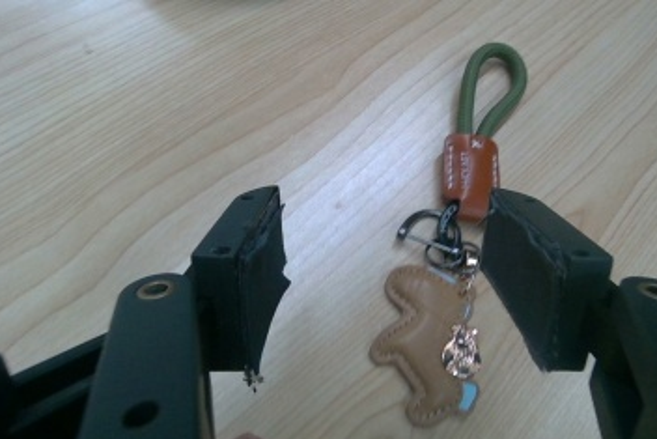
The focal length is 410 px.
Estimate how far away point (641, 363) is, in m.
0.061
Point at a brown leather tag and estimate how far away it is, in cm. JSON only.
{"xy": [469, 180], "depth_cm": 17.2}
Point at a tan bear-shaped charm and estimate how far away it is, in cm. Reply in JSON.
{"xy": [411, 346], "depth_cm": 14.9}
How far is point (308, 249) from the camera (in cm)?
16.4
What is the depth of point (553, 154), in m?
0.197
